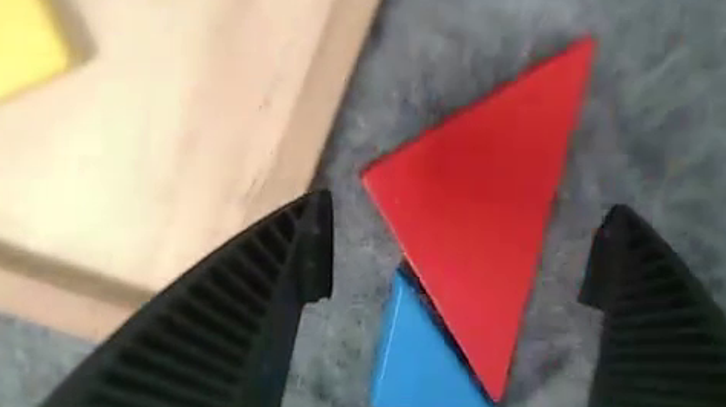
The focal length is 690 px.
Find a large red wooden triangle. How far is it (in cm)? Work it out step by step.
Position in the image: (464, 196)
Endpoints: (365, 172), (546, 220)
Apparent size = sqrt((546 - 365)**2 + (220 - 172)**2) = 187 px
Actual size ~ 4.7 cm
Distance = focal length * actual size / apparent size = 690 * 4.7 / 187 = 17.3 cm
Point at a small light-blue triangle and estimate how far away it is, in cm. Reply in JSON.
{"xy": [423, 380], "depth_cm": 17.2}
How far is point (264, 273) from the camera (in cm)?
10.5
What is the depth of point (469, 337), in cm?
17.3
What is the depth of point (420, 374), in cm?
17.2
